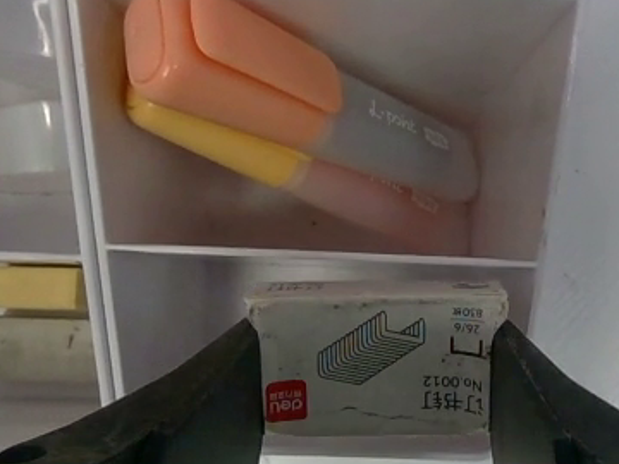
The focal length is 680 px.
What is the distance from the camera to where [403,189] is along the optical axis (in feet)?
0.64

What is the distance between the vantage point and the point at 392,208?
0.634ft

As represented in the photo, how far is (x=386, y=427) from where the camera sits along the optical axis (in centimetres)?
13.7

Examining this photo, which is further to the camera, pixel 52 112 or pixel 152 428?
pixel 52 112

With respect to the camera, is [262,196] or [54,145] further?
[262,196]

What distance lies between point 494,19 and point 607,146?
4.76 inches

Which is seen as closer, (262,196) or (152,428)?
(152,428)

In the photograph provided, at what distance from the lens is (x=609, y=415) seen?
87mm

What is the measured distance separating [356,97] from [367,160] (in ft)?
0.05

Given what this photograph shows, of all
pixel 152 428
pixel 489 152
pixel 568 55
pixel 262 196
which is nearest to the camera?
pixel 152 428

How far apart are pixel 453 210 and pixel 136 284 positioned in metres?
0.10

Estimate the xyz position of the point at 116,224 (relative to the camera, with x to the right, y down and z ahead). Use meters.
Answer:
(-0.040, -0.002, 0.150)

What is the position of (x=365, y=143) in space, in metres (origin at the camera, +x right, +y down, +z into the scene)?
(0.014, -0.022, 0.165)

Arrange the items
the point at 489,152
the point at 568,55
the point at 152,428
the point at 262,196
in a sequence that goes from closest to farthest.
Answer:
the point at 152,428, the point at 568,55, the point at 489,152, the point at 262,196

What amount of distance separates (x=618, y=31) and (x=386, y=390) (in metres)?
0.17

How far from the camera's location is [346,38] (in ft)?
0.49

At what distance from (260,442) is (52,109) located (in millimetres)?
116

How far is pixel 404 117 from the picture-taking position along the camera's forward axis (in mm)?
177

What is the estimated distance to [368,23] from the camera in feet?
0.46

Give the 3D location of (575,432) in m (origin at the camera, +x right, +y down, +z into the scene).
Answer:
(0.034, 0.025, 0.081)

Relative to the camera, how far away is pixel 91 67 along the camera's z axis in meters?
0.14

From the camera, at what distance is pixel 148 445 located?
83 millimetres

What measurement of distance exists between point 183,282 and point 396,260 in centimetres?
7.0
